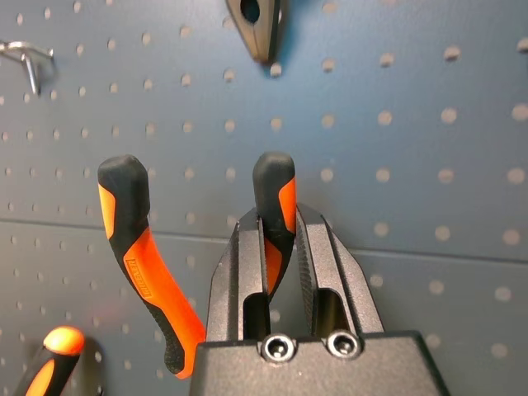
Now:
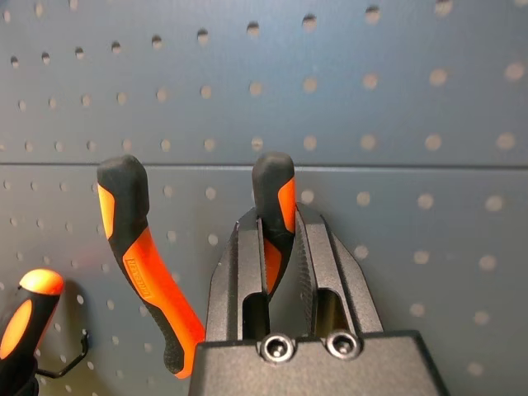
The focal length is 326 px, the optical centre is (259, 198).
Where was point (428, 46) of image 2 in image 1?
[435, 143]
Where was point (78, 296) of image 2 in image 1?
[97, 353]
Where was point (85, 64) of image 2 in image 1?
[118, 140]
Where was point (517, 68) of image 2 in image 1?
[518, 168]
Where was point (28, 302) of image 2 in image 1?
[50, 362]
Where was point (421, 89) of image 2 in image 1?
[429, 180]
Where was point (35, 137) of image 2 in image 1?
[67, 201]
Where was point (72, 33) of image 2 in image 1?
[108, 112]
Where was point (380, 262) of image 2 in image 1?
hidden
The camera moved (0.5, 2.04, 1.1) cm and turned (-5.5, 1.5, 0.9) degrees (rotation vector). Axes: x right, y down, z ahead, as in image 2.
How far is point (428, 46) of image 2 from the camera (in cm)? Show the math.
Same point in image 1: (435, 143)
Lens distortion: small
With the camera's turn undone = (435, 143) rotated by (5.5, -1.5, -0.9) degrees = (427, 108)
Disparity in y = 108 - 46 = 62 px
Pixels from centre = 108 - 198 = -90 px
Depth = (focal length · move down - pixels from centre · move ahead) / disparity = (326 · 2.04 - (-90) · 1.1) / 62 = (665.04 - (-99)) / 62 = 764.04 / 62 = 12.3 cm
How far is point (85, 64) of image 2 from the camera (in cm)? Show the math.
Same point in image 1: (118, 140)
Lens distortion: small
With the camera's turn undone = (118, 140) rotated by (5.5, -1.5, -0.9) degrees = (103, 109)
Disparity in y = 109 - 64 = 45 px
Pixels from centre = 109 - 198 = -89 px
Depth = (focal length · move down - pixels from centre · move ahead) / disparity = (326 · 2.04 - (-89) · 1.1) / 45 = (665.04 - (-97.9)) / 45 = 762.94 / 45 = 17.0 cm
